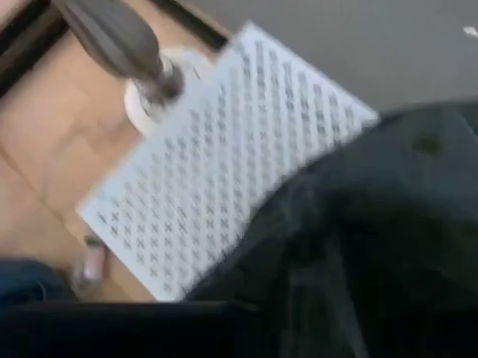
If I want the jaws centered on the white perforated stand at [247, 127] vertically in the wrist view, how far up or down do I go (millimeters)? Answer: 6 millimeters up
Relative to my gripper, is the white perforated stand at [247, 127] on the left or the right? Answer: left
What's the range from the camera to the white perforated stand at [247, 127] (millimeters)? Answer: 251 millimeters
